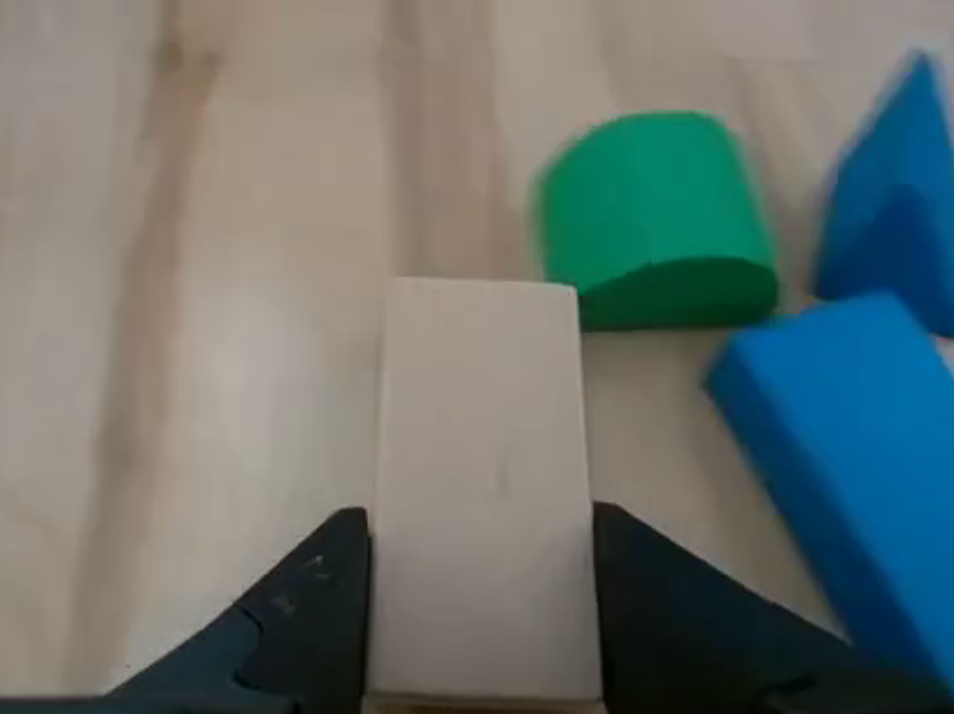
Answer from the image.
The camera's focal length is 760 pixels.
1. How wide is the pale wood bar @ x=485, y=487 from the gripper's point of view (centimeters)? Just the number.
2.7
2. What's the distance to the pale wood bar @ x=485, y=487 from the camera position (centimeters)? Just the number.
9.6
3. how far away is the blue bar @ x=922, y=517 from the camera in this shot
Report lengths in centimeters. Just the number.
8.8
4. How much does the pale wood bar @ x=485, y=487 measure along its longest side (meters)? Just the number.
0.056
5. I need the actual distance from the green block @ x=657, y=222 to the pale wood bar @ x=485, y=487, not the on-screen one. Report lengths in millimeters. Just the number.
45
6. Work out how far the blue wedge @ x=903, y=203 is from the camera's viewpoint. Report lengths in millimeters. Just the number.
102
